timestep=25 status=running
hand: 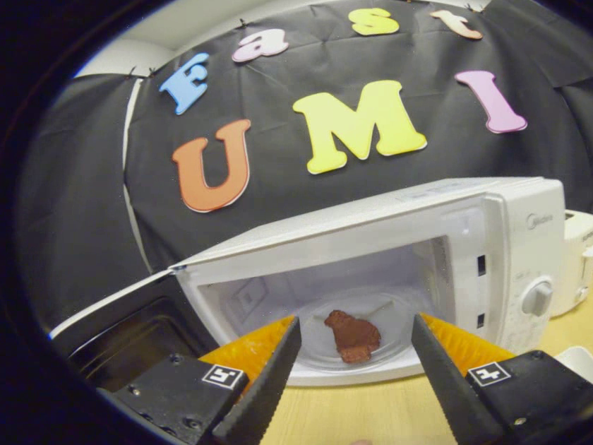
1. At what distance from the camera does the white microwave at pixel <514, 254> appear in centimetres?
11.6 centimeters
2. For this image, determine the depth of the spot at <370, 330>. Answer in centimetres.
30.2 centimeters
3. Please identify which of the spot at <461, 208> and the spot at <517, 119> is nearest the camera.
The spot at <461, 208>
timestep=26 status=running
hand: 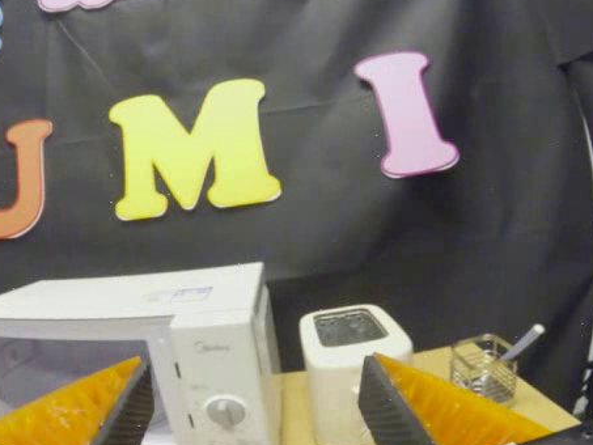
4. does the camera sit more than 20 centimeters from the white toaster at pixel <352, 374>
Yes
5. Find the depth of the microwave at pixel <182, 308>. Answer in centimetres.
43.4 centimeters
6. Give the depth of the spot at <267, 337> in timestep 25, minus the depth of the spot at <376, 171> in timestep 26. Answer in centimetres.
-73.2 centimeters
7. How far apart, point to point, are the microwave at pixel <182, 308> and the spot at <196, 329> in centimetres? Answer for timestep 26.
6.0 centimeters
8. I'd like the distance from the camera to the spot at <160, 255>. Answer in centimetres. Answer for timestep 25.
71.8 centimeters
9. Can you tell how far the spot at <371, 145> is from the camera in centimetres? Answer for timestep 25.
57.4 centimeters
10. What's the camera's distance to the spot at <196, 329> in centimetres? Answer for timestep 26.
38.2 centimeters
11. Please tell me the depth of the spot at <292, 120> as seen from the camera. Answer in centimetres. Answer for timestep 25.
62.1 centimeters
